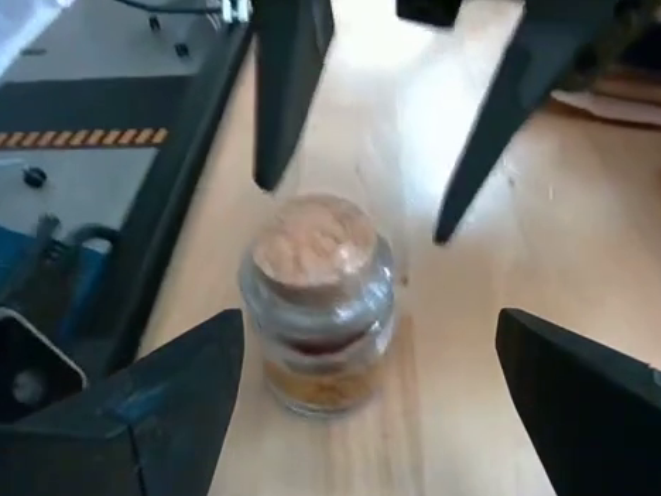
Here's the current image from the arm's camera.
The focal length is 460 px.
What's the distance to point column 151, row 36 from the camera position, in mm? About 2142 millimeters.
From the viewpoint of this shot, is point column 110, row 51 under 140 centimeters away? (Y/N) N
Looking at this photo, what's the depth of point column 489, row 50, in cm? Estimated at 28.3 centimeters.
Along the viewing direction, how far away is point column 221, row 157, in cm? The depth is 22.8 centimeters.
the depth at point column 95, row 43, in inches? Close to 85.6 inches.
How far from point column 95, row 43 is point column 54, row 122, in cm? It comes to 66.0 centimeters.
